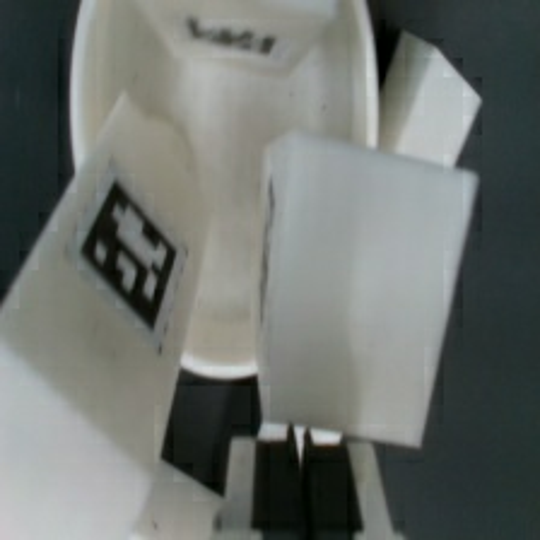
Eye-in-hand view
depth reading for pixel (321, 191):
0.071 m.
measured depth of pixel (201, 167):
0.152 m.
measured depth of pixel (97, 174):
0.104 m.
pixel (394, 191) depth from viewpoint:
0.072 m.
camera depth of pixel (442, 495):
0.212 m.
pixel (179, 423) → pixel (442, 495) length:
0.145 m.
